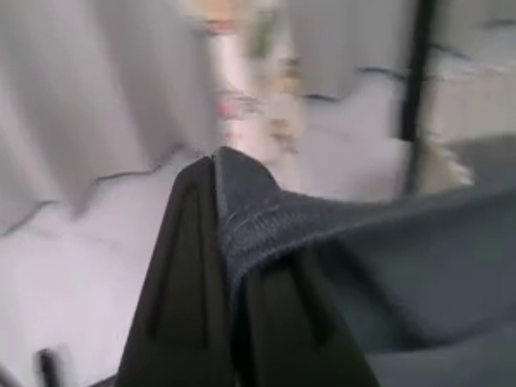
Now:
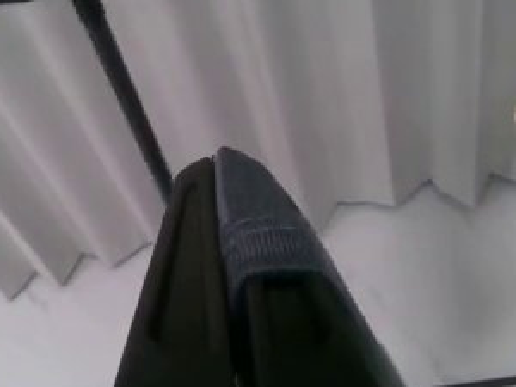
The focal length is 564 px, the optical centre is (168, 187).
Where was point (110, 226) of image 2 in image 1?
out of view
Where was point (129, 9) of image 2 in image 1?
out of view
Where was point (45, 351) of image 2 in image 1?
out of view
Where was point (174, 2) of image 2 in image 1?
out of view
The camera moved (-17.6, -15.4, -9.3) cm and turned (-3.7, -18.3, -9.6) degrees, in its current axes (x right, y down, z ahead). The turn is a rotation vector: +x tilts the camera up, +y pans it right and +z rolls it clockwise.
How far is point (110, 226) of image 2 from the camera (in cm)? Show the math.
Same point in image 1: out of view, so can't triangulate
Depth ~ 164.5 cm
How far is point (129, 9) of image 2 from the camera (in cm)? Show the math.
Same point in image 1: out of view, so can't triangulate
Depth ~ 118.5 cm
